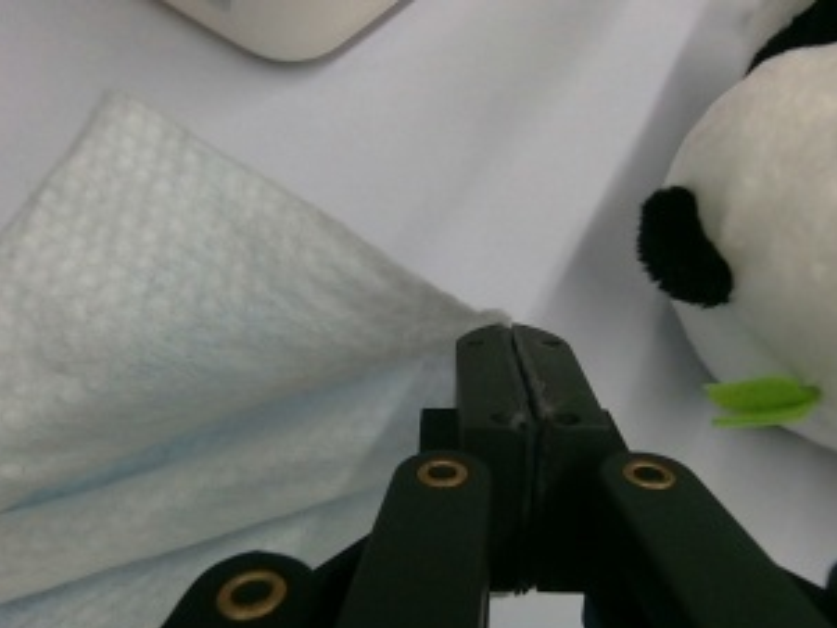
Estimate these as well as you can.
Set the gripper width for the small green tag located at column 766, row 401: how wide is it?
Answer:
13 mm
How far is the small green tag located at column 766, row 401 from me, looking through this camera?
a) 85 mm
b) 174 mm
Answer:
b
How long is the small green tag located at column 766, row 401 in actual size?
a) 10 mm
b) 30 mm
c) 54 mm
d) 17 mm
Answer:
b
